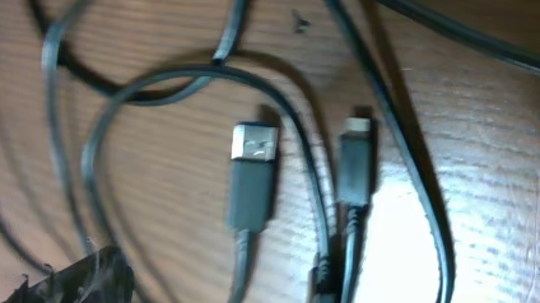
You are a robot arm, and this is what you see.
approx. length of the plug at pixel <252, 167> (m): 0.040
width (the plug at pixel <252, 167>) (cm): 1.6
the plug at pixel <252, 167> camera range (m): 0.142
